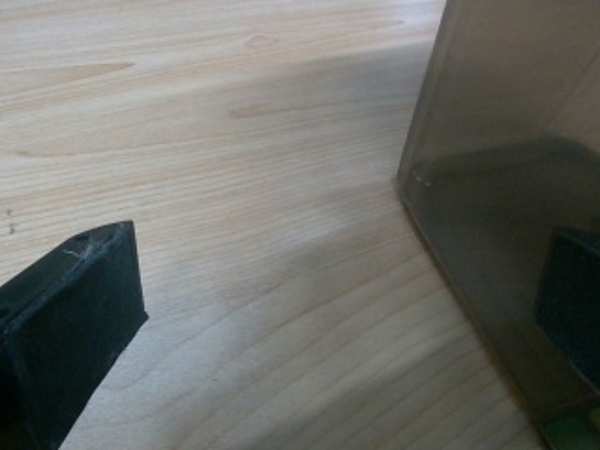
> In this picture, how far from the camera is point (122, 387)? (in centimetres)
12.1 cm
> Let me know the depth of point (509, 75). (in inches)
3.8 in
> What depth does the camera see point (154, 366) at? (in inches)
4.9 in
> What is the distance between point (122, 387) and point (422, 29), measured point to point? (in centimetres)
26.9 cm
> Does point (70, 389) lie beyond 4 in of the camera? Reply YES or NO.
NO
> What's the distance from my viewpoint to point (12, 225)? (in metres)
0.148 m
